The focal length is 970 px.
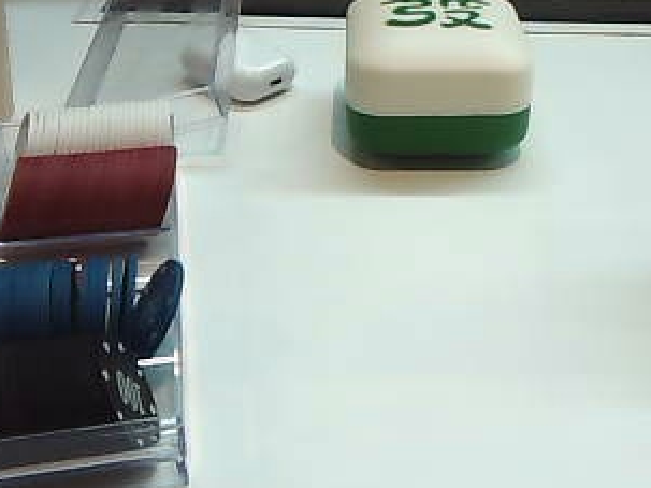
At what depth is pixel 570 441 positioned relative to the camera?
30.6 cm

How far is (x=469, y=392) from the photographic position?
1.073 feet

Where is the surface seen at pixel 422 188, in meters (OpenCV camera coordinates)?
(0.044, -0.025, 0.440)

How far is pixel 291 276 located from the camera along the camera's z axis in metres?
0.386

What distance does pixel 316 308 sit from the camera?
1.208 ft

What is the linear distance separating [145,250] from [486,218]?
14.3 centimetres

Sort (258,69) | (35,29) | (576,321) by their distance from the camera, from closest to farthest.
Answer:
1. (576,321)
2. (258,69)
3. (35,29)

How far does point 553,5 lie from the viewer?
63.5 centimetres

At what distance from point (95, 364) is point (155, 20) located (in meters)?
0.356

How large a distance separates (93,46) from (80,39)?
50mm

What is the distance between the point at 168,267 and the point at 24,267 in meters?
0.044

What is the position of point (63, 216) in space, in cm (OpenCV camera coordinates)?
(-9.7, -1.1, 37.8)

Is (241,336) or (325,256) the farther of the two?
(325,256)

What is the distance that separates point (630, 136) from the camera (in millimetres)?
478

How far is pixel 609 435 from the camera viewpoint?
0.307 m

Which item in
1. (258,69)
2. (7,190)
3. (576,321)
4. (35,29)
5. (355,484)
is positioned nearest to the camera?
(355,484)

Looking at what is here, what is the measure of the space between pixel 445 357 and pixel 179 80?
0.255 meters

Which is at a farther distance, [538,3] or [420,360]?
[538,3]

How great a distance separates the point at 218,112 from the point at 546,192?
17.3 cm

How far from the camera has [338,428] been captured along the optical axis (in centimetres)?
31.5

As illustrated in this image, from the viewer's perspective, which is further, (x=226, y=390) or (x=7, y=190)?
(x=7, y=190)

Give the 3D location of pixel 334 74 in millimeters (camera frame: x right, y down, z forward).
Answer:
(5, -96, 548)

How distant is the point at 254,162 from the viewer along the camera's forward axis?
1.519 feet
